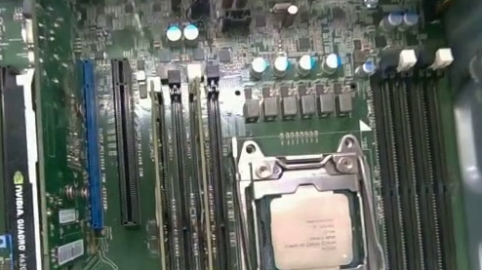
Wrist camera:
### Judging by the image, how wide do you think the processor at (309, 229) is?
approximately 4.4 centimeters

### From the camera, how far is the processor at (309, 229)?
approximately 20.6 centimeters

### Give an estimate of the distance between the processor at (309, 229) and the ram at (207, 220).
approximately 5.5 centimeters

